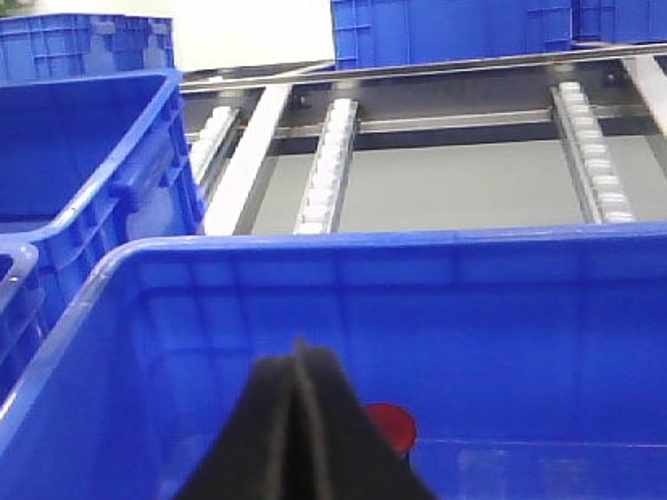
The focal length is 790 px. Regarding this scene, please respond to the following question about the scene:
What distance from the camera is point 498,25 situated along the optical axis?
1.353m

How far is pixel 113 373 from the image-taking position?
0.460 m

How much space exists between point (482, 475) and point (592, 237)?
0.168 meters

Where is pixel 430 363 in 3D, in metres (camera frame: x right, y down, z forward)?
(0.060, 0.070, 0.498)

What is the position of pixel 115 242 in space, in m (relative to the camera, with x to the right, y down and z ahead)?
(-0.167, -0.005, 0.597)

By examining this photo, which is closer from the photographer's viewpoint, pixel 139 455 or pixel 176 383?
pixel 139 455

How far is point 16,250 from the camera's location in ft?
1.614

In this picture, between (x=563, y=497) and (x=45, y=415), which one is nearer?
(x=45, y=415)

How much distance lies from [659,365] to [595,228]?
3.84 inches

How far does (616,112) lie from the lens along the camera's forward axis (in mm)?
1027

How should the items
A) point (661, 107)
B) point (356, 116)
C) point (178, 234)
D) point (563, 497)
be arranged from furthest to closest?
1. point (356, 116)
2. point (661, 107)
3. point (178, 234)
4. point (563, 497)

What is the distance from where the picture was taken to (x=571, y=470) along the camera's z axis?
503mm

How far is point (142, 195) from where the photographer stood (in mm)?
641

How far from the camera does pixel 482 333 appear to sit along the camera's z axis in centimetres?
48.0

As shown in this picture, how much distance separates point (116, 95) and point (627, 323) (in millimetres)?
524

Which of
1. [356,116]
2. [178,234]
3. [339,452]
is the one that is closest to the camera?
[339,452]

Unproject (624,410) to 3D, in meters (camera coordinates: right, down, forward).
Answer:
(0.175, 0.096, 0.499)

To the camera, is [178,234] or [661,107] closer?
[178,234]

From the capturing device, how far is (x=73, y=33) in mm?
1488

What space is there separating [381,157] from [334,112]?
87mm

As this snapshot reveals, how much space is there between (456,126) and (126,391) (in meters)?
0.697

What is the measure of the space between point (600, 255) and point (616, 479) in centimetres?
14.5

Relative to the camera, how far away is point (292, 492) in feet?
0.306
